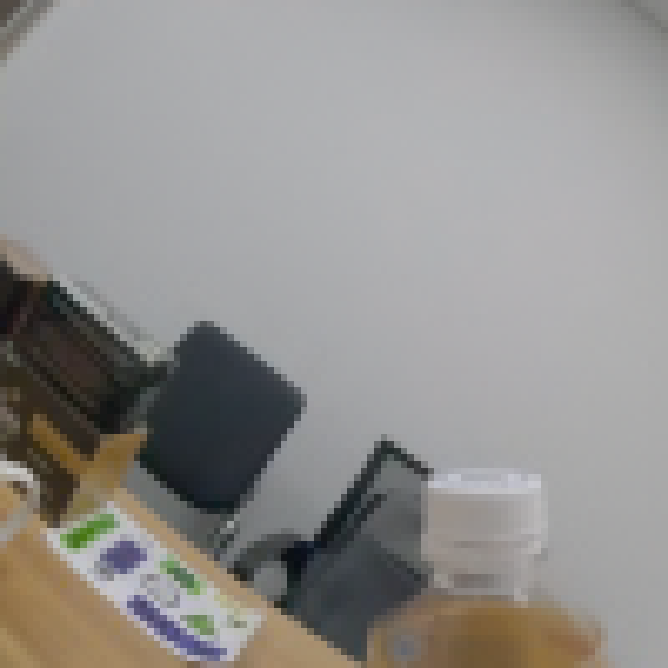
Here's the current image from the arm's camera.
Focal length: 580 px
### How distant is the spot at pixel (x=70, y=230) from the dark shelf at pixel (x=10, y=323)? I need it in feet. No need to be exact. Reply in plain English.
The distance is about 5 feet.

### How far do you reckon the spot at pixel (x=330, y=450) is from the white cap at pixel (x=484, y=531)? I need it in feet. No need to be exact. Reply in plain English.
5 feet or so.

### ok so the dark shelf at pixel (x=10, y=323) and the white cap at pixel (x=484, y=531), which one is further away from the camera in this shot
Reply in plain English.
It would be the dark shelf.

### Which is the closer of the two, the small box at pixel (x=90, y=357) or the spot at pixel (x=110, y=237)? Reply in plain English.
The small box at pixel (x=90, y=357), by the look of it.

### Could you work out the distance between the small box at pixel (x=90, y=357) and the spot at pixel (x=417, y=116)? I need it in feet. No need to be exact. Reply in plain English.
approx 5 feet

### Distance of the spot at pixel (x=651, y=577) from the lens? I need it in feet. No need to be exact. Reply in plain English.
The camera is 5 feet from the spot at pixel (x=651, y=577).

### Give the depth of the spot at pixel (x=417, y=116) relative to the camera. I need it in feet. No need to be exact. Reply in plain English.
About 6 feet.

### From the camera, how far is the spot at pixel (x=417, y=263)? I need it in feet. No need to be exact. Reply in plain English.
About 5 feet.

